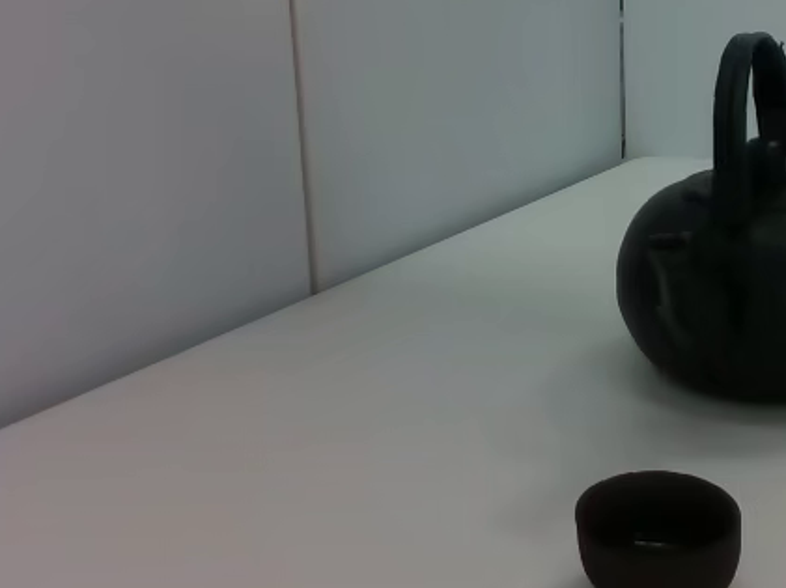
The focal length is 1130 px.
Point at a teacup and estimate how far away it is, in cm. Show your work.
Pixel: (659, 529)
Endpoints: (577, 537), (740, 537)
Size in the image = 740 − 577 = 163 px
Actual size ≈ 4.9 cm
Distance = focal length × actual size / size in the image = 1130 × 4.9 / 163 = 34.0 cm
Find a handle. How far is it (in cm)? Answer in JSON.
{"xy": [740, 81], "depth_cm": 47.9}
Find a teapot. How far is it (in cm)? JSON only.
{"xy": [768, 290], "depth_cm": 45.7}
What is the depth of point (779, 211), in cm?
47.6
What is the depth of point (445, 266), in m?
0.711
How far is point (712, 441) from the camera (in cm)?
46.0
